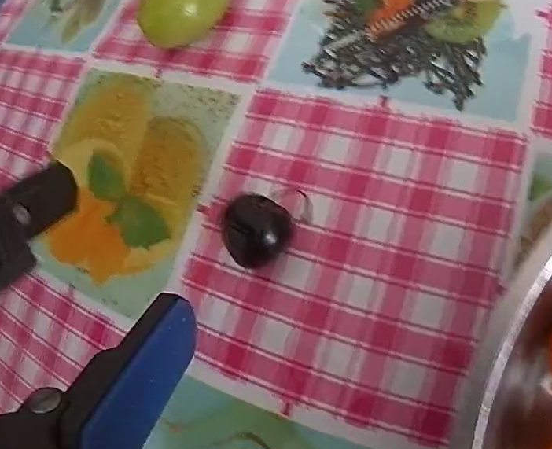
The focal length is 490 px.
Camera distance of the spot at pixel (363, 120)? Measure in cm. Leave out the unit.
19
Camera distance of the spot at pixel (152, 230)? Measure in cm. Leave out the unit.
22
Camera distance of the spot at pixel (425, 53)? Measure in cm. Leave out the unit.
19
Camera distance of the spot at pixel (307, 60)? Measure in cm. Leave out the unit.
21
